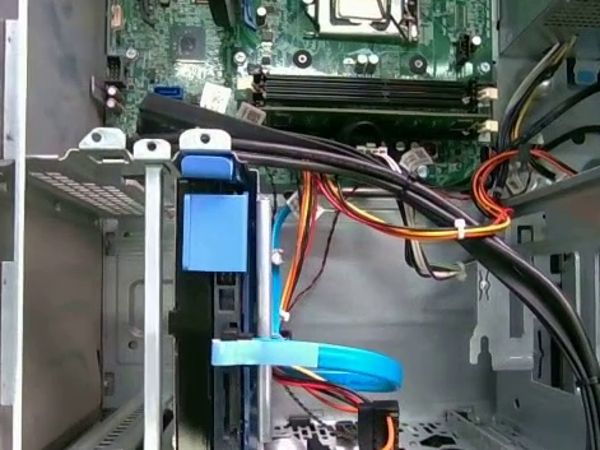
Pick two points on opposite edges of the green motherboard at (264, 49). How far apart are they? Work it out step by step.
Real size: about 24.6 cm
Opposite edges: (107, 49), (492, 49)
Apparent size = 492 - 107 = 385 px
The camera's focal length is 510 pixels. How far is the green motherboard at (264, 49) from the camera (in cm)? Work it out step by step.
Depth = focal length * real size / apparent size = 510 * 24.6 / 385 = 32.6 cm
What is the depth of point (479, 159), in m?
0.327
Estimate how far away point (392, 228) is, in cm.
24.2
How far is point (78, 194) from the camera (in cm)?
23.4
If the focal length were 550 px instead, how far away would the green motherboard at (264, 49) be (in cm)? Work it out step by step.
Depth = focal length * real size / apparent size = 550 * 24.6 / 385 = 35.1 cm
